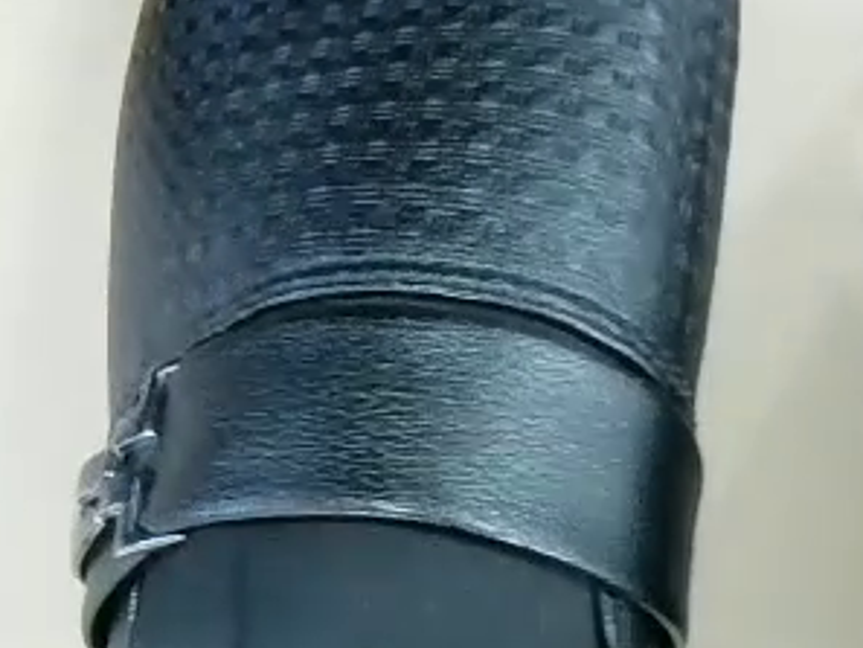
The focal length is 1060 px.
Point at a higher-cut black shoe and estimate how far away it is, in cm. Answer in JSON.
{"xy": [390, 498], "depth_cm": 9.9}
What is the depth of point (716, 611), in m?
0.201
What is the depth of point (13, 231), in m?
0.172
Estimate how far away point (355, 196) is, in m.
0.109
